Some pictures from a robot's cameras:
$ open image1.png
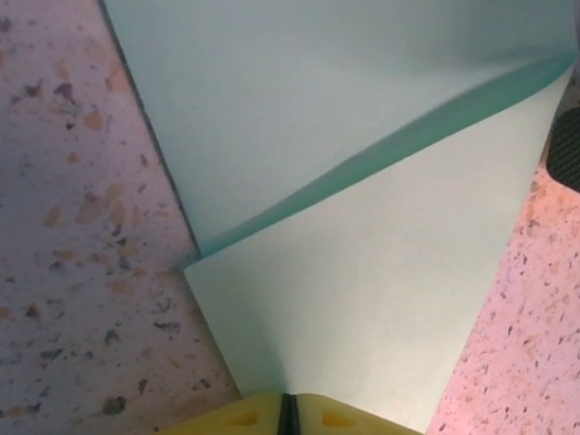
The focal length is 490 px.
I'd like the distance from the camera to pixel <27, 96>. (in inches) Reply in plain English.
Its depth is about 2.6 in.

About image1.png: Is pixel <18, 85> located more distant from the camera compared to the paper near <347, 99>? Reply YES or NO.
NO.

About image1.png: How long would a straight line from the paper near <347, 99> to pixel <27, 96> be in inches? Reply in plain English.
Best guess: 2.1 in.

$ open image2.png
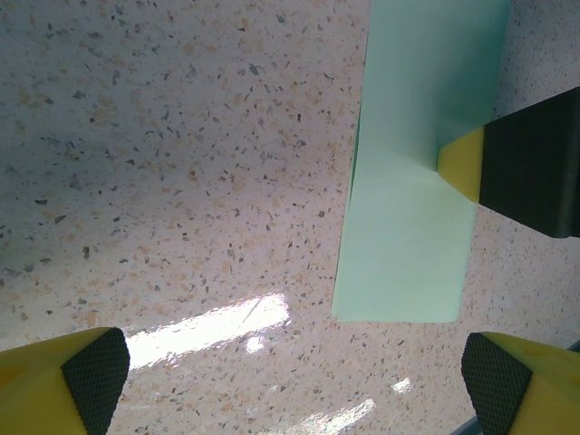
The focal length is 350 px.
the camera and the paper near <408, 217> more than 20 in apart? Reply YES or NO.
NO.

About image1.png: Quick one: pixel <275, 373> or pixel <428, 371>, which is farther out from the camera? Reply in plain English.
I'd go with pixel <428, 371>.

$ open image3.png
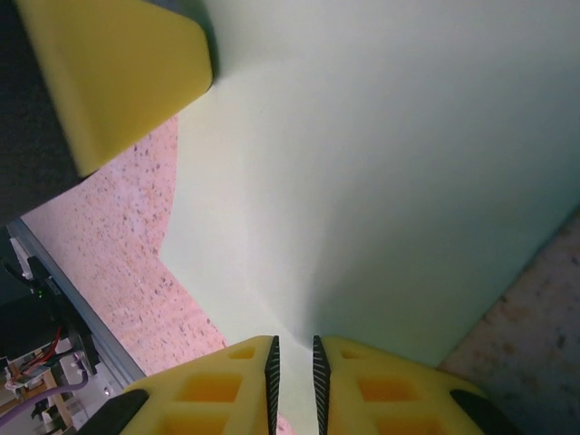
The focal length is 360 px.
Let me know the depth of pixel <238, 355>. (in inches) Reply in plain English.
I'd say 3.1 in.

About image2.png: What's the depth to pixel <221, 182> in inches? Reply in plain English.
Roughly 5.8 in.

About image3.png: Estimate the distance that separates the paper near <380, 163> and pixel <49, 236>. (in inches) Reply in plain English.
Straight line: 15.1 in.

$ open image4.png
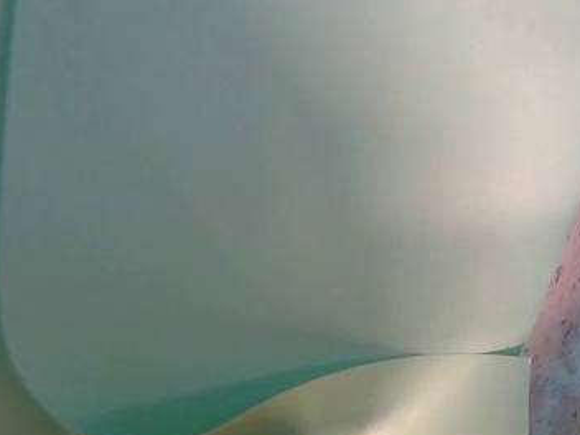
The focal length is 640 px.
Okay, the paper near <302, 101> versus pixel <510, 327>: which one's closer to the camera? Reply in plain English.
the paper near <302, 101>

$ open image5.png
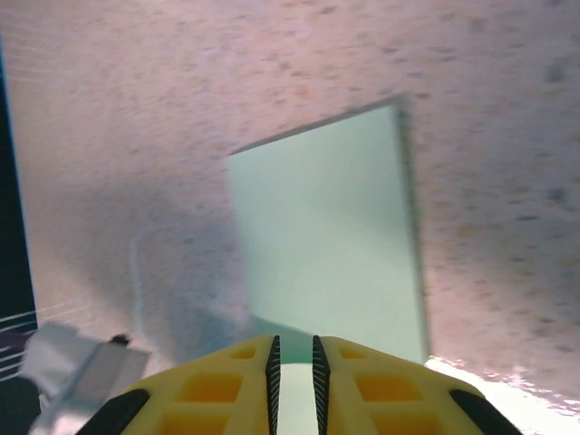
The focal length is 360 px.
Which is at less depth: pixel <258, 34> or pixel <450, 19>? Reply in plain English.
Pixel <450, 19> is the nearer one.

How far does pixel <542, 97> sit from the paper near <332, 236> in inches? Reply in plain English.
approx 3.3 in

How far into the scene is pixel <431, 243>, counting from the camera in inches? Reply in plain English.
It's about 4.6 in away.

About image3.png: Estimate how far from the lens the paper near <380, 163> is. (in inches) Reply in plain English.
2.6 in from the camera.

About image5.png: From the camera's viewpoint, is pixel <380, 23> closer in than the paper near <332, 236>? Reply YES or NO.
YES.

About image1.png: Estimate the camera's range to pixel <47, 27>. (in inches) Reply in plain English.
Looks like 2.6 in.

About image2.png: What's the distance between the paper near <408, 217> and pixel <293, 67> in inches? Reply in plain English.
Straight line: 4.5 in.

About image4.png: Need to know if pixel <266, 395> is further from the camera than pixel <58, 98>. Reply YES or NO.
YES.

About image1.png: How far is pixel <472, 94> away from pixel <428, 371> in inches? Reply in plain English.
roughly 2.5 in

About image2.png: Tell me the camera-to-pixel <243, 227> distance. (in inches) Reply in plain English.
Maybe 6.1 in.

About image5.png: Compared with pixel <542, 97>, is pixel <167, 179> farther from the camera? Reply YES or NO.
YES.

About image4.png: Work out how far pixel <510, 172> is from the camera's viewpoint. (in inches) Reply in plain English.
About 3.9 in.

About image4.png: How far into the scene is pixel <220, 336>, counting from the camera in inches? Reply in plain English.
Looks like 3.0 in.

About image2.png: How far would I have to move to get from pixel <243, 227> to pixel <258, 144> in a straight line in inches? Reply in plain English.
They're about 1.5 in apart.

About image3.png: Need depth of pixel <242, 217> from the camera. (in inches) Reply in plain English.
Maybe 4.0 in.

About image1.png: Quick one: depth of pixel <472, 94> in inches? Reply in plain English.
About 4.1 in.

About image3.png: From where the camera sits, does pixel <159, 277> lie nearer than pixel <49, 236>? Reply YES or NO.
YES.

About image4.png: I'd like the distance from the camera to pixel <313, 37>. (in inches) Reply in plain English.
I'd say 2.8 in.

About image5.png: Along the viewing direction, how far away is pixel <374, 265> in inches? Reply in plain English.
About 5.3 in.

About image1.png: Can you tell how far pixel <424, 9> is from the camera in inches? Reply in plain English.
3.7 in, roughly.

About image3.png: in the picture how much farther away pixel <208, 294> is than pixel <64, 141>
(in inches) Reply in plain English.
Something like 2.9 in.

